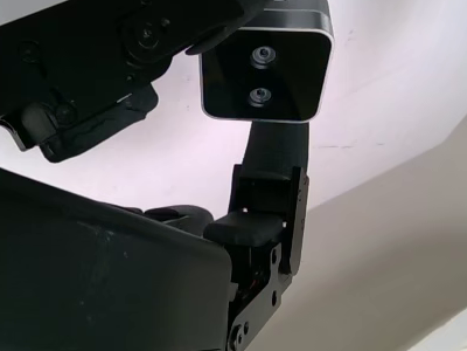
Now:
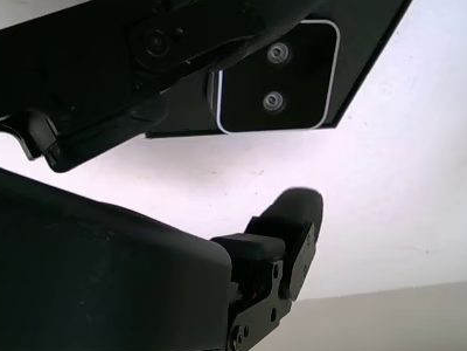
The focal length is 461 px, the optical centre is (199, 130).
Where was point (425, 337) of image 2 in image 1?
[361, 246]
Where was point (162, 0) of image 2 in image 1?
on the gripper
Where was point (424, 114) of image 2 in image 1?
out of view
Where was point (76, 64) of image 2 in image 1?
on the gripper
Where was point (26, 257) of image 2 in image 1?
on the gripper
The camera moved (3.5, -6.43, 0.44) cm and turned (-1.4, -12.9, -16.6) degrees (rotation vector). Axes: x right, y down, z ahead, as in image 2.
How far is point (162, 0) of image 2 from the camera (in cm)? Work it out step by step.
Match in image 1: it moves with the camera, so can't triangulate
Estimated depth ≈ 9.3 cm
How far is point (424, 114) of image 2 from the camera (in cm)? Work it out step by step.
Match in image 1: out of view, so can't triangulate
Estimated depth ≈ 28.7 cm
